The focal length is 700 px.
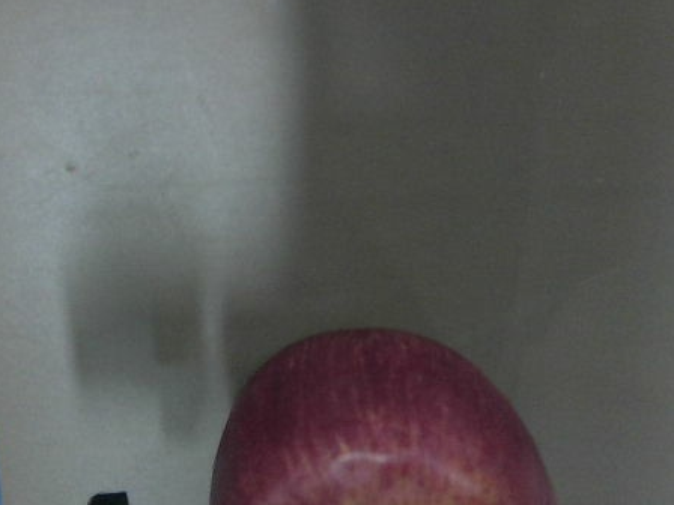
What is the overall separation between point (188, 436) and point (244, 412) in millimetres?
32

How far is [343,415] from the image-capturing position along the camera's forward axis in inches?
5.42

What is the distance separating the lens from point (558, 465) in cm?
20.0

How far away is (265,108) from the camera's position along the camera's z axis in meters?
0.163

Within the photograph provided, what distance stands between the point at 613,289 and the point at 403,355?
0.218 feet

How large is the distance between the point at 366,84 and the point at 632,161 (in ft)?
0.229

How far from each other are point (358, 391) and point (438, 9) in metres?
0.088

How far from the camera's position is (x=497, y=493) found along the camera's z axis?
0.440 feet

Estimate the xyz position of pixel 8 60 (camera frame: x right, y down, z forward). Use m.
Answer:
(-0.073, -0.043, 0.151)

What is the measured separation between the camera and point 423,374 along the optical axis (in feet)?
0.489

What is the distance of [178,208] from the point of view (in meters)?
0.166

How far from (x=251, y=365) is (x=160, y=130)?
2.52 inches

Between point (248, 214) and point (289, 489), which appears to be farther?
point (248, 214)

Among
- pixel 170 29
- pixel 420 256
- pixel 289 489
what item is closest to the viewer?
pixel 289 489

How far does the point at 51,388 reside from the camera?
173 mm

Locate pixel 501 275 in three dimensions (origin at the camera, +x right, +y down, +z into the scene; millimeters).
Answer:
(42, 6, 183)

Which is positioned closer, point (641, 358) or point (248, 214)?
point (248, 214)

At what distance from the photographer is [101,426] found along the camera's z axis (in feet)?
0.583

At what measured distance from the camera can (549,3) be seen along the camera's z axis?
6.53 inches

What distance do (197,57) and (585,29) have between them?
91 millimetres

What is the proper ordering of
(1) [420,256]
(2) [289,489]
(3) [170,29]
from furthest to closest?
(1) [420,256]
(3) [170,29]
(2) [289,489]

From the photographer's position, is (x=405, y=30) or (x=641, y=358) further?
(x=641, y=358)

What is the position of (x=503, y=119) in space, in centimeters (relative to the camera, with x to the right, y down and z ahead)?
(4.0, -3.2, 17.2)
